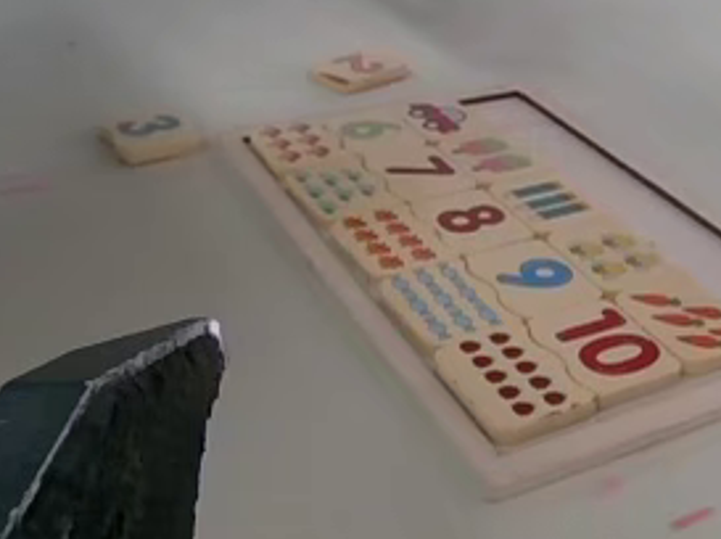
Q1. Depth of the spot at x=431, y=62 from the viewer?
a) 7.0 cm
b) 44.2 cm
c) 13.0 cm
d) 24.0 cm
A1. b) 44.2 cm

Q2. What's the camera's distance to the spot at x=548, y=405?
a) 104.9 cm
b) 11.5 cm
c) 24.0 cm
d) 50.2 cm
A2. c) 24.0 cm

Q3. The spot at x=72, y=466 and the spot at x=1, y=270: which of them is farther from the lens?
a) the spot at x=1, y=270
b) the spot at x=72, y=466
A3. a) the spot at x=1, y=270

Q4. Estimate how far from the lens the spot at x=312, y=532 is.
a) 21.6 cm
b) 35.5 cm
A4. a) 21.6 cm

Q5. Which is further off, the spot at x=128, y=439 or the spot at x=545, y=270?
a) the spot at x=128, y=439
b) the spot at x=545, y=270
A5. b) the spot at x=545, y=270

